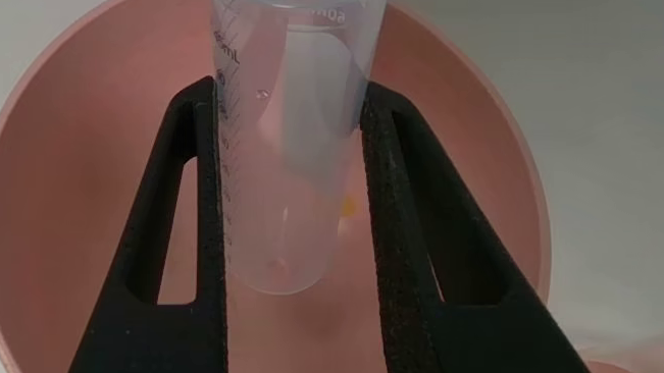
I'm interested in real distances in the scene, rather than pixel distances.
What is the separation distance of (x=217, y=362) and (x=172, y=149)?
4.7 cm

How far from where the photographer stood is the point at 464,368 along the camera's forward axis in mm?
75

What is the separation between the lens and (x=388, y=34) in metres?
0.21

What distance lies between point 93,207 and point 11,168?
0.144 feet

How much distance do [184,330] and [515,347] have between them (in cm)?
3.7

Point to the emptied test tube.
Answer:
(297,70)

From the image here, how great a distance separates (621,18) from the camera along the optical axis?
0.31 metres

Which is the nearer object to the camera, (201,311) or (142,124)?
(201,311)

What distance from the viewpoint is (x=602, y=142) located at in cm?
28.8

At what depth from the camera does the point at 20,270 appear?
168mm

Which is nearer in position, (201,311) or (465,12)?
(201,311)

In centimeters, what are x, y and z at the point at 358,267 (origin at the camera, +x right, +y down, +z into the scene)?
(0.8, 2.8, 23.8)

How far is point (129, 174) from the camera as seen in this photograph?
223 millimetres

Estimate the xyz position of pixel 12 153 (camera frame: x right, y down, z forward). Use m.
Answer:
(-0.087, -0.009, 0.169)

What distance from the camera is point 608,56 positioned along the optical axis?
30.4 cm

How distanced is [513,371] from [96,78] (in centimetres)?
15.9

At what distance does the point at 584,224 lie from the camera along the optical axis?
0.896 ft
